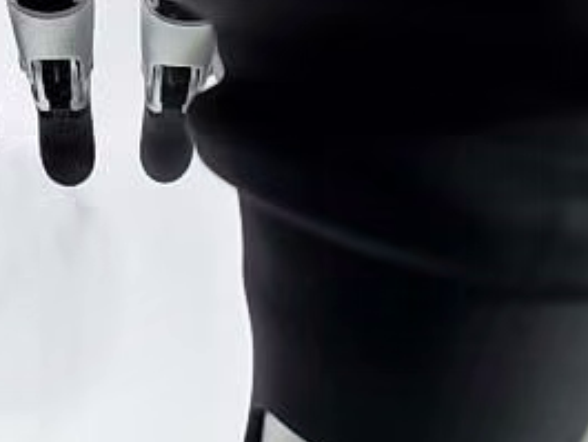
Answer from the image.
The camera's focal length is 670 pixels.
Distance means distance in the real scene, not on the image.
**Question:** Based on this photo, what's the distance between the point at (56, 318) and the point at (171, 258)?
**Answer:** Roughly 13.4 cm.

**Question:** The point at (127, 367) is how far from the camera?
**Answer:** Close to 47.9 cm.

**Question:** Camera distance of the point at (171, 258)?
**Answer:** Around 54.2 cm.

